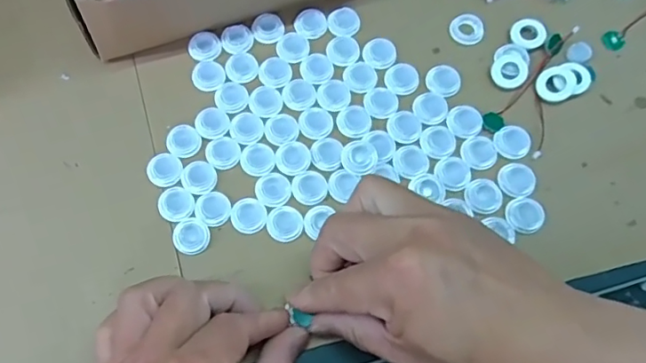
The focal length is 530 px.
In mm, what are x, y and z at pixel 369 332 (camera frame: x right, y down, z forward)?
(23, 78, 277)

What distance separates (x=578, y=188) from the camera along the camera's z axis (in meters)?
0.37

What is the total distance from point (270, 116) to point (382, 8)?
12.2cm

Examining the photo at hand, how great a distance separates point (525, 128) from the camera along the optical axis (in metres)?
0.37

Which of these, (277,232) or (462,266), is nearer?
(462,266)

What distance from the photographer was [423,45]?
395 millimetres

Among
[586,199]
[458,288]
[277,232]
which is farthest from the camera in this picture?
[586,199]

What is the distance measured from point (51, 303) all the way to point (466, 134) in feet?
0.94

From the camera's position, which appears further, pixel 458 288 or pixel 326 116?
pixel 326 116

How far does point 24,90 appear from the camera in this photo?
0.35 metres

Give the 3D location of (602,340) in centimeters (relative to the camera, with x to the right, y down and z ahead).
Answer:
(11.7, 6.8, 24.3)

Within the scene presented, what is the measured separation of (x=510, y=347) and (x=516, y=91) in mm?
199

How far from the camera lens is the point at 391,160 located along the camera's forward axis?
356mm

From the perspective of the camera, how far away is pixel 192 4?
14.25 inches

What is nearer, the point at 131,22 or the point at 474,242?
the point at 474,242

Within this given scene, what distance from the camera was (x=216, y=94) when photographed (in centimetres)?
35.8

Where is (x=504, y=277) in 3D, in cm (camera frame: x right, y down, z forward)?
(8.0, 4.4, 25.2)

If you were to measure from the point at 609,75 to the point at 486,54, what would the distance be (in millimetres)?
82

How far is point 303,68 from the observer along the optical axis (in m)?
0.37

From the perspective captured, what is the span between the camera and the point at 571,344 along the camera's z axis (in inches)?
9.49

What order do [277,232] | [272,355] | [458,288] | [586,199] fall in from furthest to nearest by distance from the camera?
[586,199], [277,232], [272,355], [458,288]

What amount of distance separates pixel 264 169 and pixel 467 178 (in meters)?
0.13

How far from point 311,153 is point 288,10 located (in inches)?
4.68
